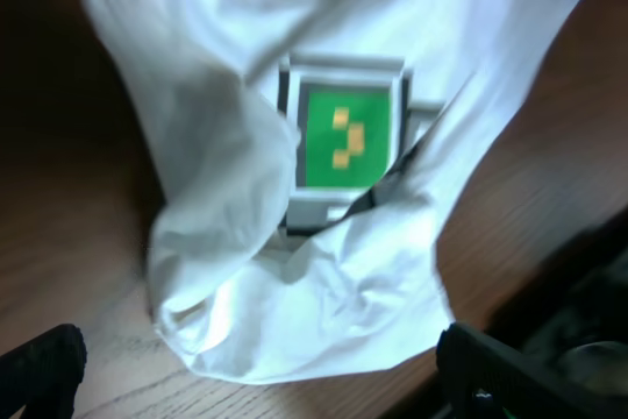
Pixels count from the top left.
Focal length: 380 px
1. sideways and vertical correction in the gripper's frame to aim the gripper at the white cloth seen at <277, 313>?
Right 0.009 m, down 0.082 m.
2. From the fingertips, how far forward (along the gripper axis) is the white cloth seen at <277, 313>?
Roughly 0.104 m.
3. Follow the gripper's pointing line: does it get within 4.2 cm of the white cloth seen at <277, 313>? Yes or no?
No.
